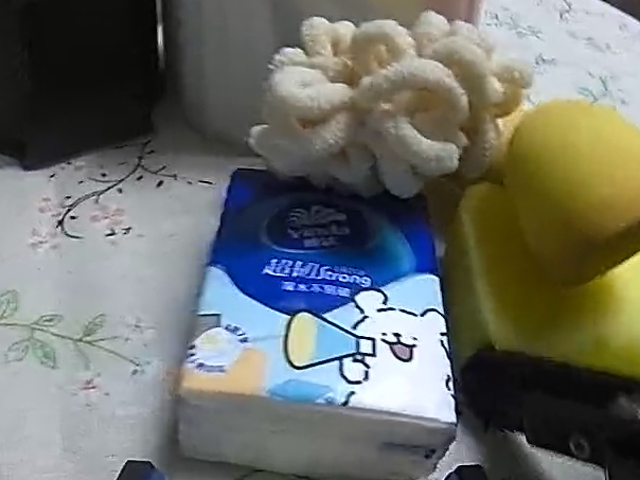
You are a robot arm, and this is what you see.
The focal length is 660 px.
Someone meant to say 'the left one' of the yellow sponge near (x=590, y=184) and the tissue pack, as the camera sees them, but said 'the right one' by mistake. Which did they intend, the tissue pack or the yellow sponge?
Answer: The tissue pack
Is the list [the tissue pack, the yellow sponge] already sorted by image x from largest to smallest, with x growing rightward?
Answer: No
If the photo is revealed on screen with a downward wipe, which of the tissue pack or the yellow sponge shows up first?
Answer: The yellow sponge
